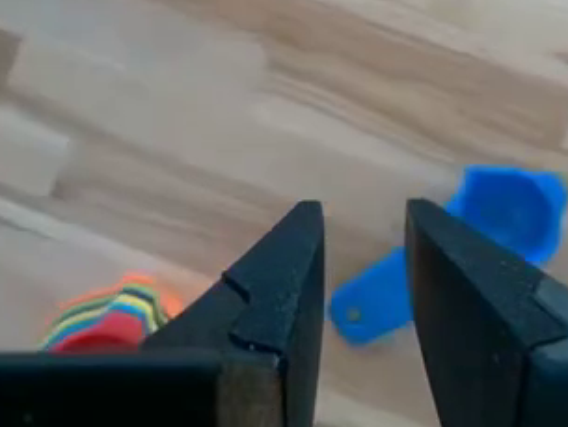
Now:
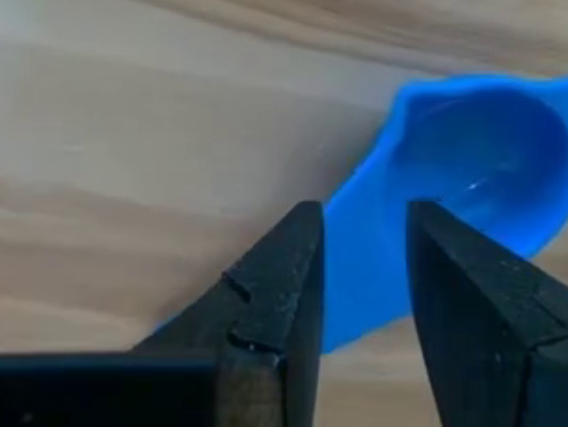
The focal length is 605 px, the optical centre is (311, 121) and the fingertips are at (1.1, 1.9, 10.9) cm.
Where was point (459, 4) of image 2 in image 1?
[495, 146]
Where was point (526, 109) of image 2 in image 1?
[528, 189]
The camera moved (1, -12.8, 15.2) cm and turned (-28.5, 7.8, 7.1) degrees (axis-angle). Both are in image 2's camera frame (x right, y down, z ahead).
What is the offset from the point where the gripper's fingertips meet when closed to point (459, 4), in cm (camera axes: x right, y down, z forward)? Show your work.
Same point in image 1: (495, 146)
Lens distortion: small
Corrected for the turn = (495, 146) rotated by (28.5, -7.8, -7.1) degrees = (405, -192)
Shift in y = -192 - 4 = -196 px
Pixels from centre = -192 - 121 = -313 px
Depth = (focal length * move down - pixels from centre * move ahead) / shift = (605 * (-12.8) - (-313) * 15.2) / (-196) = (-7744 - (-4757.6)) / (-196) = -2986.4 / (-196) = 15.2 cm
Right of the camera = (x - centre x) * depth / focal length = (459 - 311) * 15.2 / 605 = 3.7 cm
Down from the camera = (y - centre y) * depth / focal length = (4 - 121) * 15.2 / 605 = -2.9 cm
From the fingertips = (right, down, depth) - fingertips = (3.7, -2.9, 15.2) - (1.1, 1.9, 10.9) = (2.6, -4.8, 4.3) cm
Between the fingers? no
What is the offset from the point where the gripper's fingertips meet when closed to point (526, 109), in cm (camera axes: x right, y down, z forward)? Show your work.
Same point in image 1: (528, 189)
Lens distortion: small
Corrected for the turn = (528, 189) rotated by (28.5, -7.8, -7.1) degrees = (439, -145)
Shift in y = -145 - 109 = -254 px
Pixels from centre = -145 - 121 = -266 px
Depth = (focal length * move down - pixels from centre * move ahead) / shift = (605 * (-12.8) - (-266) * 15.2) / (-254) = (-7744 - (-4043.2)) / (-254) = -3700.8 / (-254) = 14.6 cm
Right of the camera = (x - centre x) * depth / focal length = (526 - 311) * 14.6 / 605 = 5.2 cm
Down from the camera = (y - centre y) * depth / focal length = (109 - 121) * 14.6 / 605 = -0.3 cm
From the fingertips = (right, down, depth) - fingertips = (5.2, -0.3, 14.6) - (1.1, 1.9, 10.9) = (4.1, -2.2, 3.7) cm
Between the fingers? no
